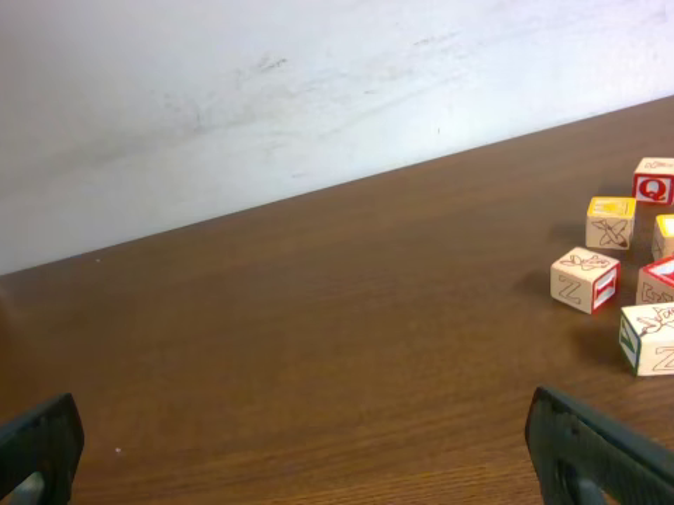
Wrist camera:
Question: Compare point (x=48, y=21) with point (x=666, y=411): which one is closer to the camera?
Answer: Point (x=666, y=411)

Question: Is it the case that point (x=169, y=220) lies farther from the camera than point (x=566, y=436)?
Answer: Yes

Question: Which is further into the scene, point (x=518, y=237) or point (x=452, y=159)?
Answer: Point (x=452, y=159)

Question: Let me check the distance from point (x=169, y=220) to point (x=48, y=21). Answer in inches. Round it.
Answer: 11 in

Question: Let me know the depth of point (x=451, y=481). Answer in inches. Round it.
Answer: 10 in

